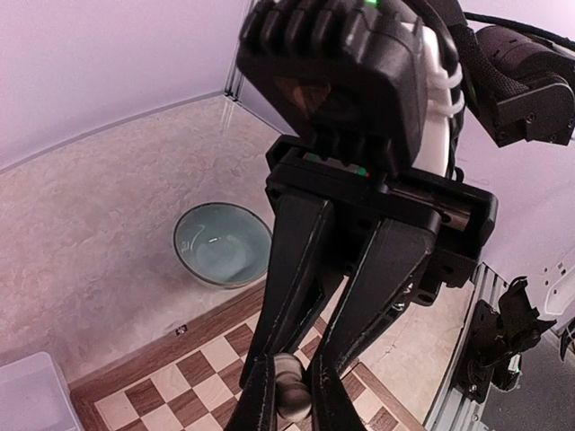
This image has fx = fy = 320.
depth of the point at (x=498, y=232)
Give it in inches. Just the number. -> 21.6
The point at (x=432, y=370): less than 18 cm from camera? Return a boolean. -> false
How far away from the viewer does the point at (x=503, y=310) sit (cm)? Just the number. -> 37.3
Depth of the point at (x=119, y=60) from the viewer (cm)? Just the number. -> 48.0
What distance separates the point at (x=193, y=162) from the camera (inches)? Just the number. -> 20.9
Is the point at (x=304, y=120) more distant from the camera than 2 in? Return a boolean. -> true
